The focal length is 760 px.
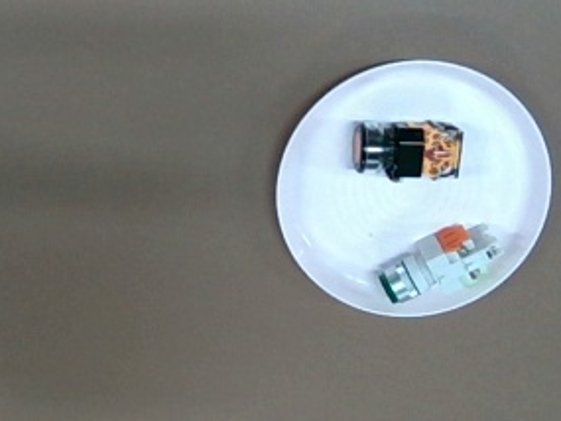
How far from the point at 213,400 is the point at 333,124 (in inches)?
9.41

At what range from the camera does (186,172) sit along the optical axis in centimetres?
54.6

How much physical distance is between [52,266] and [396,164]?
10.43 inches

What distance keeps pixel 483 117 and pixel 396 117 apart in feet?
0.19

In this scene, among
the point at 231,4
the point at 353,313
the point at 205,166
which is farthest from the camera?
the point at 353,313

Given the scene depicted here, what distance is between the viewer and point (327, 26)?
516mm

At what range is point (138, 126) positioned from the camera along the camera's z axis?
21.03 inches

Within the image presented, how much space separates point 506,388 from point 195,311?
0.24m

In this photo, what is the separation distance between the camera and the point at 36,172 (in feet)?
1.78

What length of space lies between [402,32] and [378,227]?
13.8 centimetres

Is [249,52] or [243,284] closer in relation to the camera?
[249,52]

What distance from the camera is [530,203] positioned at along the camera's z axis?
54.9 centimetres

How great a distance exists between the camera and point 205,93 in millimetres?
528

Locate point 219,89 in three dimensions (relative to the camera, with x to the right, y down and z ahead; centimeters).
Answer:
(-4.3, -8.4, 52.7)

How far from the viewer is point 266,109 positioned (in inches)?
20.97

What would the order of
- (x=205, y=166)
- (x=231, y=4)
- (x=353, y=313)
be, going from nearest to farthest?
(x=231, y=4) → (x=205, y=166) → (x=353, y=313)

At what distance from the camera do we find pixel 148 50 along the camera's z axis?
20.35 inches

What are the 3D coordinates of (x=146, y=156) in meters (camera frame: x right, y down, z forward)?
(-0.097, -0.039, 0.541)

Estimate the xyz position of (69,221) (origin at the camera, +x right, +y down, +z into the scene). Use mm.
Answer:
(-157, 8, 555)

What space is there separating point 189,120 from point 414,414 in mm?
287

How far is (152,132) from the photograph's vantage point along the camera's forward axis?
536 mm

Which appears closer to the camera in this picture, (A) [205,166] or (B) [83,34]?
(B) [83,34]

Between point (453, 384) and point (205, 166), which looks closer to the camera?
point (205, 166)
